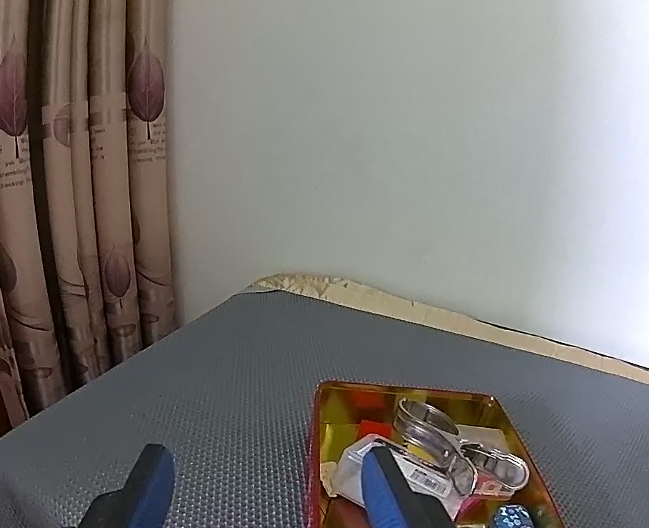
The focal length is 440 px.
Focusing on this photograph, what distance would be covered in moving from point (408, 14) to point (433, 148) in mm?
236

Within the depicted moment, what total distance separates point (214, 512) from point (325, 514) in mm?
88

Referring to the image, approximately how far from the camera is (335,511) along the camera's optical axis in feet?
0.93

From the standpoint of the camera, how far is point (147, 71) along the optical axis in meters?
0.77

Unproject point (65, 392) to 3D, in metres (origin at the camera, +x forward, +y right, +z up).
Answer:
(0.723, -0.505, -0.240)

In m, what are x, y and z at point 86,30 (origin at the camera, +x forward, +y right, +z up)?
(0.648, -0.415, 0.458)

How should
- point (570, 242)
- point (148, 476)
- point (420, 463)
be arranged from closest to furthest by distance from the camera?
point (148, 476)
point (420, 463)
point (570, 242)

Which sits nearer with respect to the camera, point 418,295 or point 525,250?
point 525,250

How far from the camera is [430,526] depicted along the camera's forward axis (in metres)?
0.08

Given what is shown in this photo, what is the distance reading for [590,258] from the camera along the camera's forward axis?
0.63 meters

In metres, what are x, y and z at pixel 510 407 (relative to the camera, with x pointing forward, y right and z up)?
(0.482, 0.233, -0.165)

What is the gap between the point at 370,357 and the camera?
1.856 feet

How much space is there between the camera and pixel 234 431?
394 millimetres

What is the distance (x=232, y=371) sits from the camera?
49.3cm

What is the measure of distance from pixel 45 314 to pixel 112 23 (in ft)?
1.86

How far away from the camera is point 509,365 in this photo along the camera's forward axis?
0.58m

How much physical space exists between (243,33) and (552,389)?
0.79m

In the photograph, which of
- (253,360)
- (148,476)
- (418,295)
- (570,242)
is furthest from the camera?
(418,295)

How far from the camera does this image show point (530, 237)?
66.6 centimetres

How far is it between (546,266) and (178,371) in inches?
23.09

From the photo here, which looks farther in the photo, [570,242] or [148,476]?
[570,242]

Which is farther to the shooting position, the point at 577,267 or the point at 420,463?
the point at 577,267

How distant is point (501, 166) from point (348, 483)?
21.87 inches
